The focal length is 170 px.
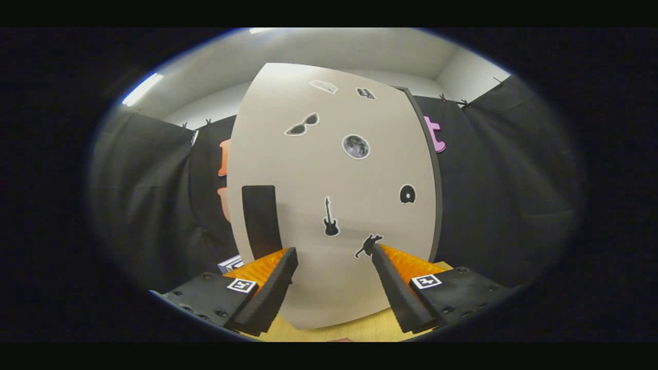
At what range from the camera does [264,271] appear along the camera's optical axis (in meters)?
0.107

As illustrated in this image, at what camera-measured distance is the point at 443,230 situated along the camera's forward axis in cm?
73.5

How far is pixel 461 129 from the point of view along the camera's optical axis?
0.740 metres

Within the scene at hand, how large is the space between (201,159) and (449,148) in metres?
1.731

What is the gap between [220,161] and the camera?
1009mm

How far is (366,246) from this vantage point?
0.248 metres

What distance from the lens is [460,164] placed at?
2.412 ft

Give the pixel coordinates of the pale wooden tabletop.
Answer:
[360, 331]

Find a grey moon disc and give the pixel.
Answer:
(355,146)

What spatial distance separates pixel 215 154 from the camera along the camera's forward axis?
1.022 m

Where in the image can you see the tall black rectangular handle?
[261, 221]

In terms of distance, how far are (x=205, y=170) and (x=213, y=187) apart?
0.192 meters

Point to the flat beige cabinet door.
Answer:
[329,169]

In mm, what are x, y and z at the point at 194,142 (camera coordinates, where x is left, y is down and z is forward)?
(1247, -513, 1066)

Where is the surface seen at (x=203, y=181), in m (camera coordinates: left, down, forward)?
(0.978, -0.092, 1.000)

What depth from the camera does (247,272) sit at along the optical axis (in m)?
0.101

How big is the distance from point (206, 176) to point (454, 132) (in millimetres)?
1707

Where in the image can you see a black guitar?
[328,222]
